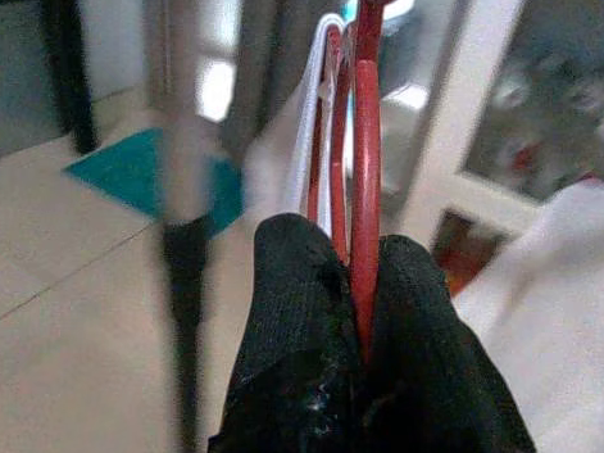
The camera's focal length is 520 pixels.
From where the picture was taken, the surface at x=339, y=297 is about 7.1 centimetres away.
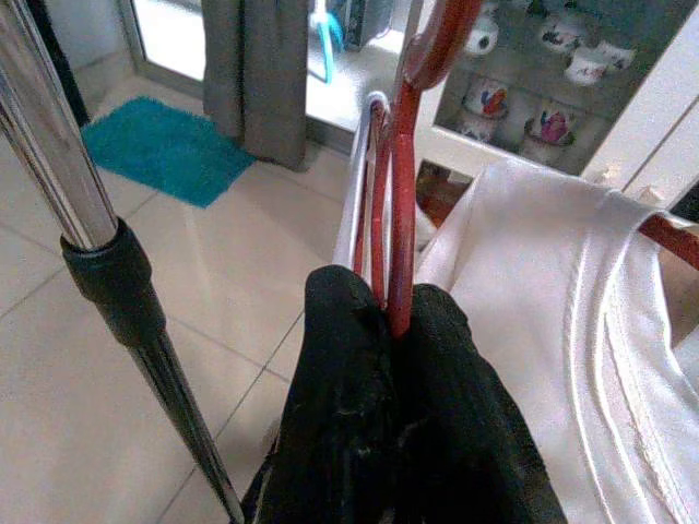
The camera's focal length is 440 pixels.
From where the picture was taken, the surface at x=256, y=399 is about 87.8 centimetres away.
